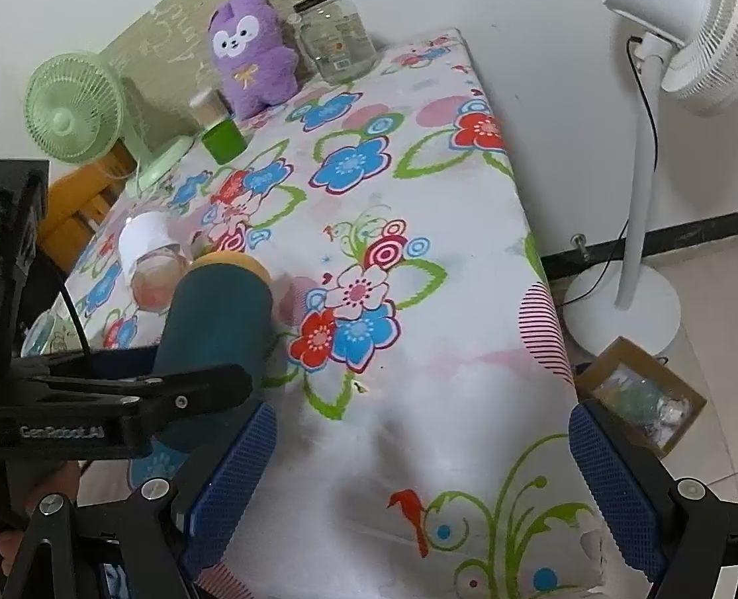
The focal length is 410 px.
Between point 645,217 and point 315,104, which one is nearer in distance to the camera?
point 315,104

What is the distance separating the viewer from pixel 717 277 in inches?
31.57

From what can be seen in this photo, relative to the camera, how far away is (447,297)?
0.212 metres

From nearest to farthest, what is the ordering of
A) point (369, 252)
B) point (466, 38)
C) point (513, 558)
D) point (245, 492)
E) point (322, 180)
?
point (245, 492), point (513, 558), point (369, 252), point (322, 180), point (466, 38)

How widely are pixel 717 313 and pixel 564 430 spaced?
1.004 meters

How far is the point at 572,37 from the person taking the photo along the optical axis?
54.5 cm

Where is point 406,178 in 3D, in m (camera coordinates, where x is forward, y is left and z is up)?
(0.300, -0.028, 0.092)

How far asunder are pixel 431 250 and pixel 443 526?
155 mm

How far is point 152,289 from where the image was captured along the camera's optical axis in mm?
312

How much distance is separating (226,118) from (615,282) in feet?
3.253

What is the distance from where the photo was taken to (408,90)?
0.420 m

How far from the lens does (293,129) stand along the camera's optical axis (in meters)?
0.484

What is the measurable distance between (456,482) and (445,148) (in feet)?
0.824

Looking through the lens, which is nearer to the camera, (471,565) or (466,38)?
(471,565)

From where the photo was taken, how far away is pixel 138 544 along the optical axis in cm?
5.7

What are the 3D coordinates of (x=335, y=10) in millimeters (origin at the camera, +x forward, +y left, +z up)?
(453, 59, 393)

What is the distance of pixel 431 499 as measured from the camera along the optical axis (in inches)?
5.93

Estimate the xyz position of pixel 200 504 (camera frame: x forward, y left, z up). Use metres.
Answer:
(0.072, 0.036, -0.042)

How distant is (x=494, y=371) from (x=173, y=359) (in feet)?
0.522

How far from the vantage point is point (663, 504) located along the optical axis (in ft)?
0.188

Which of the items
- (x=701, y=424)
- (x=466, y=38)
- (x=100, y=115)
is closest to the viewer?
(x=100, y=115)

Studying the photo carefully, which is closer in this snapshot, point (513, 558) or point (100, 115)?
point (513, 558)

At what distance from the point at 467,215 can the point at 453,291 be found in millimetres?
61
